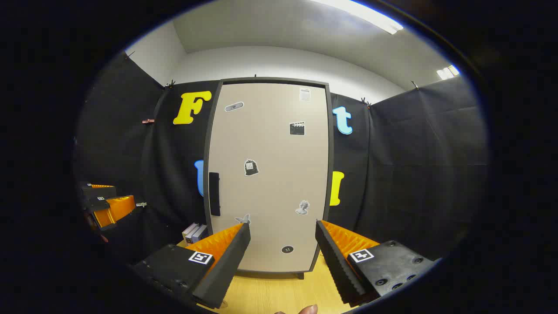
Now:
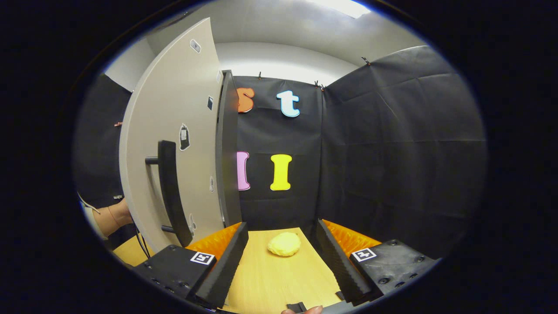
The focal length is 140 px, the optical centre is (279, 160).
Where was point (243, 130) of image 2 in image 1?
hidden
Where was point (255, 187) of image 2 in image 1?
hidden
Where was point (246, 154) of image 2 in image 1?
hidden
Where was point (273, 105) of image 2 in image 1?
hidden
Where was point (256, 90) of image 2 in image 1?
hidden
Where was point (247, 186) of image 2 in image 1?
hidden
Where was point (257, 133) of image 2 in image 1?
hidden
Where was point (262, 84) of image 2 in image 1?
hidden
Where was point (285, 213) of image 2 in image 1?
hidden
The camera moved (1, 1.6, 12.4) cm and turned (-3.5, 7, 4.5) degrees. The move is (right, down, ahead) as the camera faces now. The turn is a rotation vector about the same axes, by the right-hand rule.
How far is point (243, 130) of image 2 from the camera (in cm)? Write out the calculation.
Same point in image 1: hidden, so can't triangulate
Depth by eye ≈ 42.0 cm
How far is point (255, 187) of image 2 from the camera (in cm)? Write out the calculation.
Same point in image 1: hidden, so can't triangulate
Depth by eye ≈ 43.0 cm
